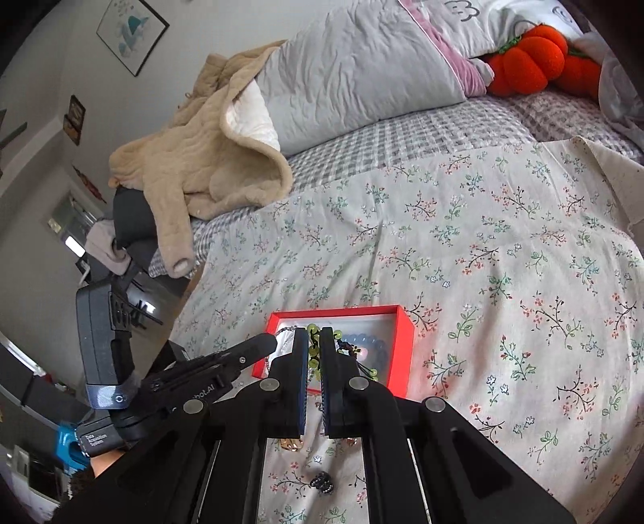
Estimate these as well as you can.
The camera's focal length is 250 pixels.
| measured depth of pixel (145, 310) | 222 cm |
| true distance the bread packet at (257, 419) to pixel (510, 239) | not in the image |
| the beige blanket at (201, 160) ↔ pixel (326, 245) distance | 79 cm |
